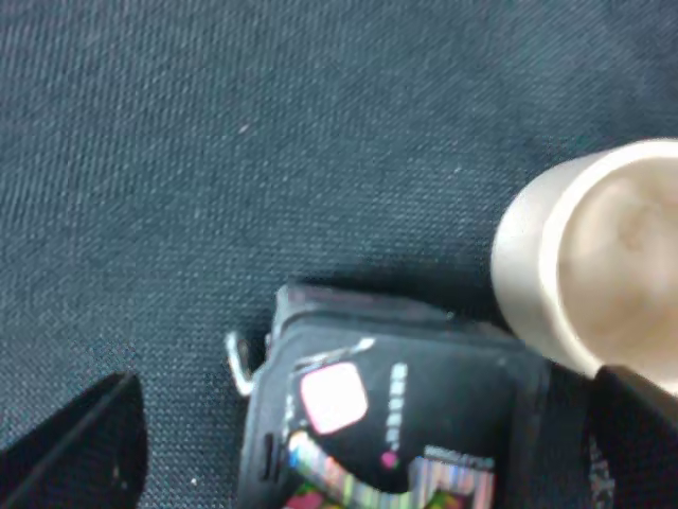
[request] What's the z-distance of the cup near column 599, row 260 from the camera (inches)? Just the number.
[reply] 6.9
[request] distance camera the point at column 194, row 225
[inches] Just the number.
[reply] 6.5
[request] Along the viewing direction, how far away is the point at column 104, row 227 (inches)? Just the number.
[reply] 6.5
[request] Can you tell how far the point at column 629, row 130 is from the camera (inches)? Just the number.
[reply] 6.9
